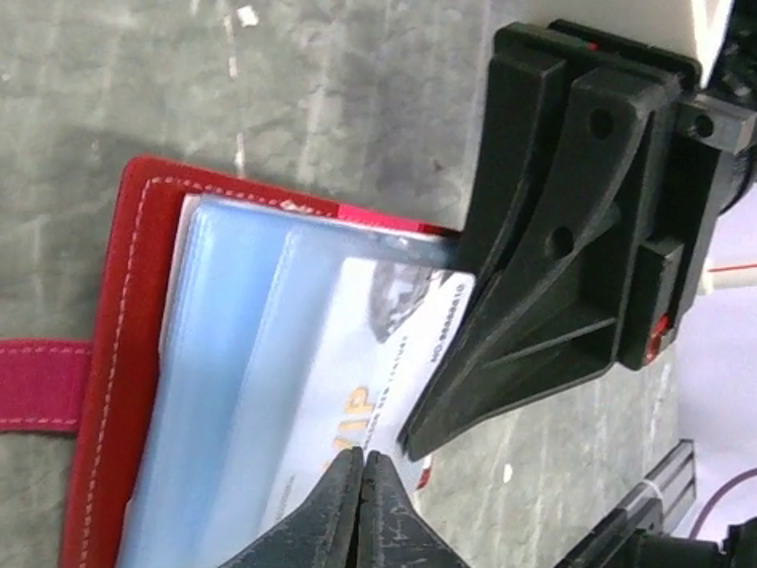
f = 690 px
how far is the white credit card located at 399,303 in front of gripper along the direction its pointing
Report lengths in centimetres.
5.4 cm
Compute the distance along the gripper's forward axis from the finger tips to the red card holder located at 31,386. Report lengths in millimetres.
14 mm
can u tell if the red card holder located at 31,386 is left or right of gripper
left
